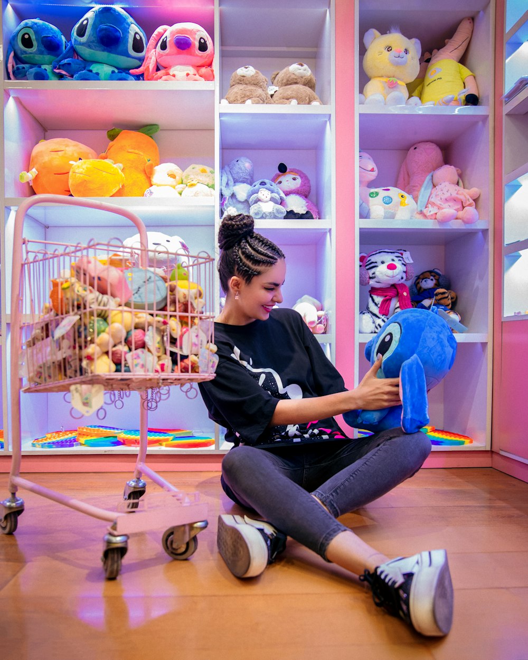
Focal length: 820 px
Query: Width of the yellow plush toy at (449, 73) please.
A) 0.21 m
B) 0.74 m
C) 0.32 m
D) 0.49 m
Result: A)
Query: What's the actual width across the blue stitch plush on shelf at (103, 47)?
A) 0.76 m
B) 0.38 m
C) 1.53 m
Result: B)
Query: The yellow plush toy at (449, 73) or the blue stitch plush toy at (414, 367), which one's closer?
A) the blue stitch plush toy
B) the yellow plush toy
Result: A)
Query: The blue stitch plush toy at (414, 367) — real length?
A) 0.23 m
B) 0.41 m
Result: B)
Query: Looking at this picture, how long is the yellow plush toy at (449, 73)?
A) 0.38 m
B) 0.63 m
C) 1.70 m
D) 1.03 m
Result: A)
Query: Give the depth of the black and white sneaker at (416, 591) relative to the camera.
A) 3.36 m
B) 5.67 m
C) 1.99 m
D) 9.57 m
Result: C)
